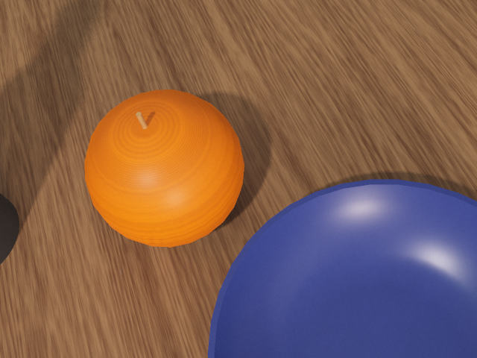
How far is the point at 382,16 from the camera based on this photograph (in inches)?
13.91

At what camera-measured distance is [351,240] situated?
0.866ft

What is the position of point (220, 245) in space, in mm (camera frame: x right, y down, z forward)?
(-10, 38, 285)

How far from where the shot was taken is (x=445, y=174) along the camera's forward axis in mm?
288

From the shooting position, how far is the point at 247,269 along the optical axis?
0.25 m

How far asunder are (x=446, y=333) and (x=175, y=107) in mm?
171

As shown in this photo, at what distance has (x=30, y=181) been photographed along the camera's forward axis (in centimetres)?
32.4

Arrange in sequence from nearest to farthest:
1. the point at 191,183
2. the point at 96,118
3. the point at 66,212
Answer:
the point at 191,183
the point at 66,212
the point at 96,118

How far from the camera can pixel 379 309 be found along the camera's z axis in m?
0.25

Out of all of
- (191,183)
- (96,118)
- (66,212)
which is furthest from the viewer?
(96,118)

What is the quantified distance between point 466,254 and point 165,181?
153 mm

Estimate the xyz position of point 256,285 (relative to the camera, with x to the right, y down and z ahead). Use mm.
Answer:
(9, 53, 250)

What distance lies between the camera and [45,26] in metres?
0.40

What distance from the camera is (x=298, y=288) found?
259 millimetres

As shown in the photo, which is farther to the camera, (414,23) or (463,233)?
(414,23)

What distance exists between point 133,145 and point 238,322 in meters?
0.10

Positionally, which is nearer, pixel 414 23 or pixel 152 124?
pixel 152 124

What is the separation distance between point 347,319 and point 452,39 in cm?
20.4

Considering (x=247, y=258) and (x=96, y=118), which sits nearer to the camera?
(x=247, y=258)

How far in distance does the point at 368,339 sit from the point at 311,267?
0.04m

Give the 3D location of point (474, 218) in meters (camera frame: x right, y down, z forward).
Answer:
(0.116, 0.020, 0.244)

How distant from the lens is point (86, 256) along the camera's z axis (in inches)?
11.53

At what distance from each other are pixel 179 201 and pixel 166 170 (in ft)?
0.05
